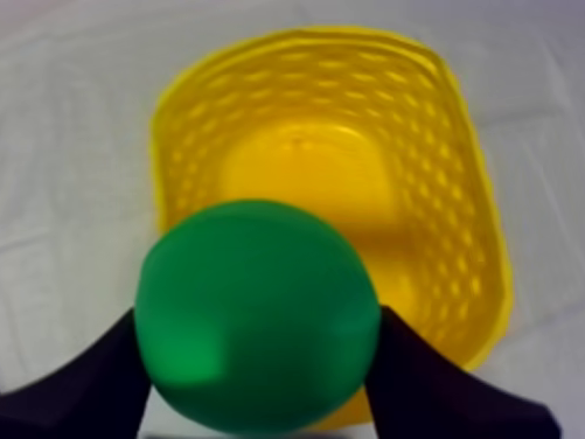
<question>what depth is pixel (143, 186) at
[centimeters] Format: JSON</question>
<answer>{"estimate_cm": 33.3}</answer>
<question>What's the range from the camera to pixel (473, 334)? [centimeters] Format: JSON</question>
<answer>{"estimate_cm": 23.2}</answer>
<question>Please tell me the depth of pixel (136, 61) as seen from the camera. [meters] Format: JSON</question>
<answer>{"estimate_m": 0.360}</answer>
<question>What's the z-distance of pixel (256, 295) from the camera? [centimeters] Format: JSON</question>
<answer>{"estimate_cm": 9.8}</answer>
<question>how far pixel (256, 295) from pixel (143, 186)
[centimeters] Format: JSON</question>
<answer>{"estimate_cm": 26.2}</answer>
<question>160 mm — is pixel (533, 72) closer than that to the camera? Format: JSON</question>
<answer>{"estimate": false}</answer>
